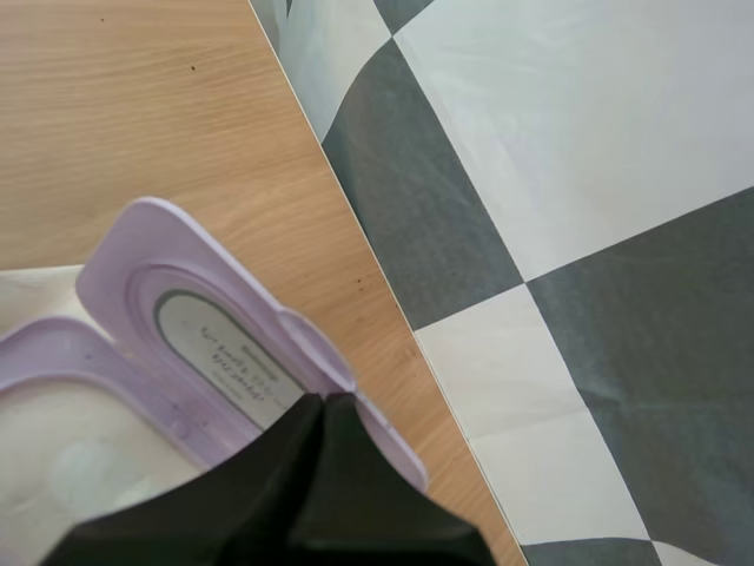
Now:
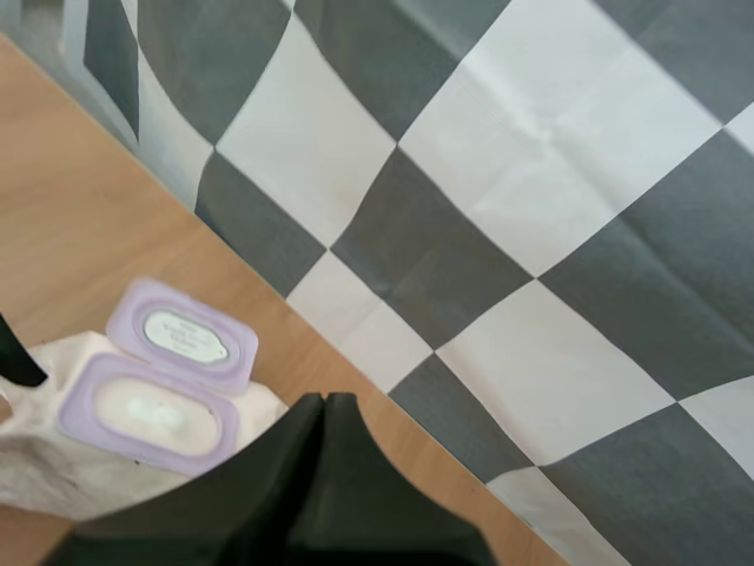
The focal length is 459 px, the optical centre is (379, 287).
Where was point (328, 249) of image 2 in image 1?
[524, 282]
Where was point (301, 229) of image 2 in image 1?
[488, 230]
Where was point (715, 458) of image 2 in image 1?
out of view
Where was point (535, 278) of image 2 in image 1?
out of view
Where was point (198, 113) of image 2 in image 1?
out of view
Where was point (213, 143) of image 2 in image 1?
[391, 29]
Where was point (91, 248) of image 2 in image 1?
[133, 151]
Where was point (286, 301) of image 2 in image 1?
[415, 335]
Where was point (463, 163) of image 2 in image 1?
out of view
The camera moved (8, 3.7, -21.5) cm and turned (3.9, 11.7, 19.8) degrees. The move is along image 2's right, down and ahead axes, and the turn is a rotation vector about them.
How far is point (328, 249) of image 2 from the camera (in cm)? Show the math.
In image 1: (524, 282)
Lens distortion: small
With the camera's turn undone = (524, 282) rotated by (-3.9, -11.7, -19.8) degrees = (423, 281)
Shift in x = 423 − 328 = 95 px
Pixels from centre = 423 − 379 = 44 px
Depth = (focal length × move right − pixels from centre × move ahead) / shift = (459 × 8 − 44 × (-21.5)) / 95 = (3672 − (-946)) / 95 = 4618 / 95 = 48.6 cm
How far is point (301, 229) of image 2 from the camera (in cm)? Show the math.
In image 1: (488, 230)
Lens distortion: small
With the camera's turn undone = (488, 230) rotated by (-3.9, -11.7, -19.8) degrees = (374, 245)
Shift in x = 374 − 301 = 73 px
Pixels from centre = 374 − 379 = -5 px
Depth = (focal length × move right − pixels from centre × move ahead) / shift = (459 × 8 − (-5) × (-21.5)) / 73 = (3672 − 107.5) / 73 = 3564.5 / 73 = 48.8 cm
